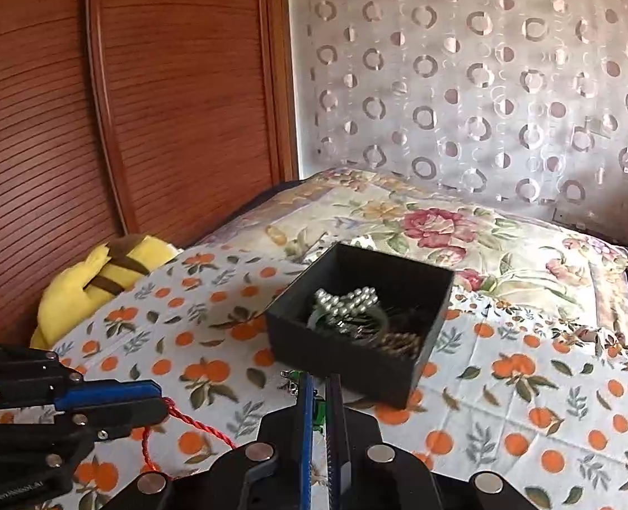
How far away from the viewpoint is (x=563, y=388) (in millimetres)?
231

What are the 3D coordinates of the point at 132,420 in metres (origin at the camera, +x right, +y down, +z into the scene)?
(-0.088, 0.077, 0.135)

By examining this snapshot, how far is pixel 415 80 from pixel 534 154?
80.8 centimetres

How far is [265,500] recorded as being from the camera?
6.2cm

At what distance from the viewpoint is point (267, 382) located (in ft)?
0.899

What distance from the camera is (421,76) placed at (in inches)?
69.46

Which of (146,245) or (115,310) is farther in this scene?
(146,245)

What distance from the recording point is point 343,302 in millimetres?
316

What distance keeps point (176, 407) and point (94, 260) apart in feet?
1.455

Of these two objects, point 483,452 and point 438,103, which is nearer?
point 483,452

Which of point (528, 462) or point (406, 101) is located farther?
point (406, 101)

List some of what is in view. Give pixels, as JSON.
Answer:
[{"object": "wardrobe", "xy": [41, 118]}]

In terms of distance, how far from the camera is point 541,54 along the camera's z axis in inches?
52.06

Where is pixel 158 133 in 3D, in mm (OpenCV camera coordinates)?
(-454, -370, 905)

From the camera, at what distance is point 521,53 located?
1387 mm

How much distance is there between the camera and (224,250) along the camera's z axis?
0.485m

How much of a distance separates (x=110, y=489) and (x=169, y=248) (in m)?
0.547

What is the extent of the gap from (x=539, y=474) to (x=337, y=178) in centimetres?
136.4
